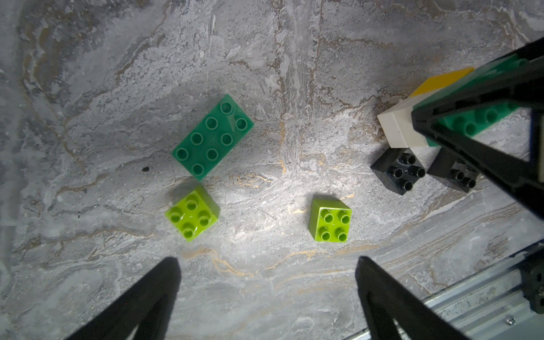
Measured left/right from the fingertips, the dark-green rectangular plastic brick at column 227, row 124 sits 3.1 cm to the left.
To line the gripper up with the lime brick at column 193, row 215, it needs to move 6.0 cm to the left.
The approach depth from the fingertips to the dark-green rectangular plastic brick at column 227, row 124 is about 8.2 cm.
